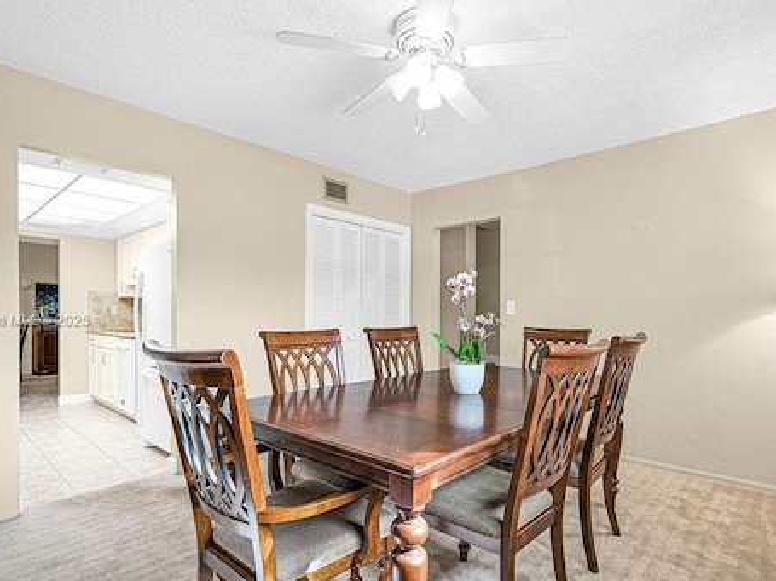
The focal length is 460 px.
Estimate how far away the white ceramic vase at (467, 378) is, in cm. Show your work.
Edge pixels: (449, 378), (485, 378)
Actual size ~ 16.2 cm
Size in the image = 485 - 449 = 36 px
Depth = focal length * actual size / size in the image = 460 * 16.2 / 36 = 207.0 cm
